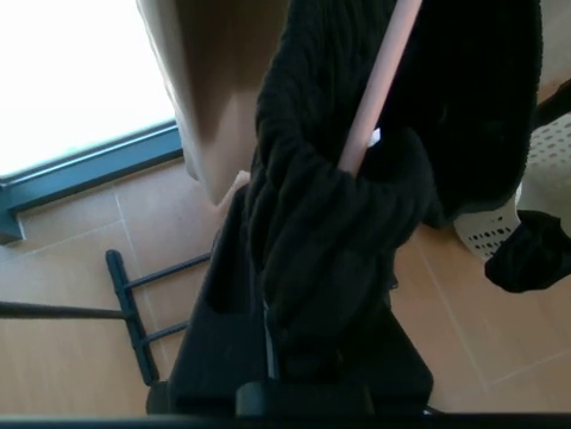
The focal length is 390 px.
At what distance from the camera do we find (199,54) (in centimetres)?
53.4

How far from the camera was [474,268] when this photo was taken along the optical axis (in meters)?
1.24

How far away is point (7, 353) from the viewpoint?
997 millimetres

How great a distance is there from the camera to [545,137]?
1.12 meters

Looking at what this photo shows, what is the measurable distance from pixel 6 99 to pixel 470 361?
138.0 cm

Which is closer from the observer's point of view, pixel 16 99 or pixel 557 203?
pixel 16 99

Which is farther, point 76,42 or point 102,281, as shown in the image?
point 102,281

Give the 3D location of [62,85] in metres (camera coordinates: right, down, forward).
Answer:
(-0.498, -0.290, 0.818)

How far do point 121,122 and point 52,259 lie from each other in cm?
45.1

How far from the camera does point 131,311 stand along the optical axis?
103.8 cm

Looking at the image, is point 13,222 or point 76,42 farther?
point 13,222

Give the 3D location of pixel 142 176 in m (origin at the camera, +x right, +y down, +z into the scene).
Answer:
(-0.446, -0.117, 1.167)

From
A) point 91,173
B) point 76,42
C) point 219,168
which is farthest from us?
point 91,173

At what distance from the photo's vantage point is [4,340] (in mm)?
999

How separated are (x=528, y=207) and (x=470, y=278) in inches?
11.57

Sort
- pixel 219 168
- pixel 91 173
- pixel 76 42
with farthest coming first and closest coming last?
pixel 91 173 → pixel 219 168 → pixel 76 42

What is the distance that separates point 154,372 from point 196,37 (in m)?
0.89

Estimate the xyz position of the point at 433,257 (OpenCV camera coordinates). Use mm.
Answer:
(451, 133, 1237)

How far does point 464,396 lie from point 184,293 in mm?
846

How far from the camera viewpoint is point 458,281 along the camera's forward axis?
48.33 inches

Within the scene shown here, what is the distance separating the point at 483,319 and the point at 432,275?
0.629ft

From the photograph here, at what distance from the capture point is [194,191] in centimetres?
118.1

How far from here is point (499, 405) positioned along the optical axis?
1.15 m
